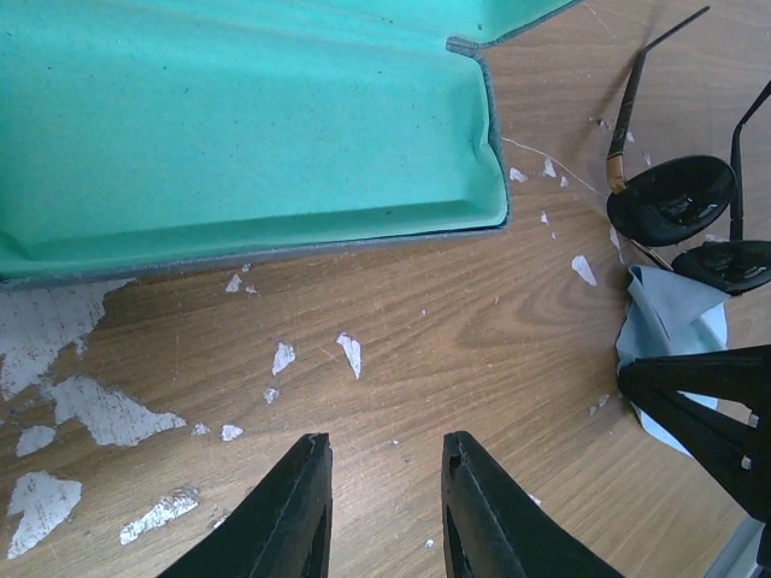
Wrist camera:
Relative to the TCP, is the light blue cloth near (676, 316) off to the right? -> yes
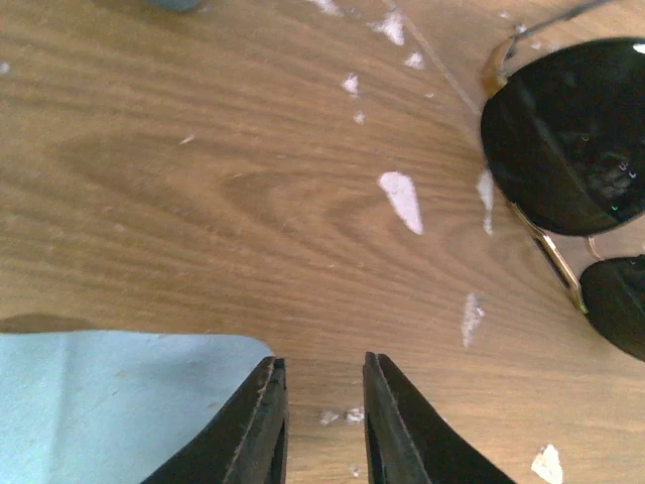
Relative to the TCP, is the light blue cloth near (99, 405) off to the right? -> no
